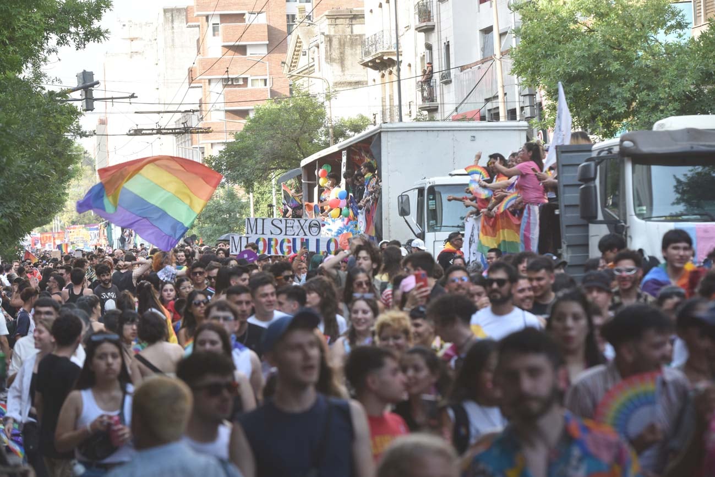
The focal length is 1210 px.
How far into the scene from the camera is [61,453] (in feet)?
22.8

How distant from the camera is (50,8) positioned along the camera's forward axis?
70.8 ft

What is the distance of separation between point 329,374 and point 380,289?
6701 mm

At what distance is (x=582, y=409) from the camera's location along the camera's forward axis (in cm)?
471

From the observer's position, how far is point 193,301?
391 inches

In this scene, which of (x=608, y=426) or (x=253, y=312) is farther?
(x=253, y=312)

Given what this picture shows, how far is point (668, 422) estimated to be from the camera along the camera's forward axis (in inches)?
173

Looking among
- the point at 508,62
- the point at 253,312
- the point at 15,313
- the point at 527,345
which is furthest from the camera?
the point at 508,62

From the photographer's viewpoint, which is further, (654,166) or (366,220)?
(366,220)

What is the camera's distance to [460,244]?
17828mm

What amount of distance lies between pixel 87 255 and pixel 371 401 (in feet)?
92.2

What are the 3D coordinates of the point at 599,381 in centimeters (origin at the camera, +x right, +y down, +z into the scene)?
(95, 56, 476)

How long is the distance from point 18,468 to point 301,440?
1.15 metres

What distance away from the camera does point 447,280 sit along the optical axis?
9688mm

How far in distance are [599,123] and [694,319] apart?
24.1 m

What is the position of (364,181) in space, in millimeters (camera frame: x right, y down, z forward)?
(125, -1071, 22953)

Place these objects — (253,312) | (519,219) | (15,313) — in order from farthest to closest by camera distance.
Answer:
(15,313), (519,219), (253,312)

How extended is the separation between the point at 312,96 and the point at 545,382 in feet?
181

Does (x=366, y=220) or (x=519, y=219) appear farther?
(x=366, y=220)

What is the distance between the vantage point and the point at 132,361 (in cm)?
770

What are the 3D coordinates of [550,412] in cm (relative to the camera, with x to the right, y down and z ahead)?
(61, 55, 386)

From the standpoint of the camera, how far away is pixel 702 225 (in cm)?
1195

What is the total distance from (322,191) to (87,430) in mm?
21515
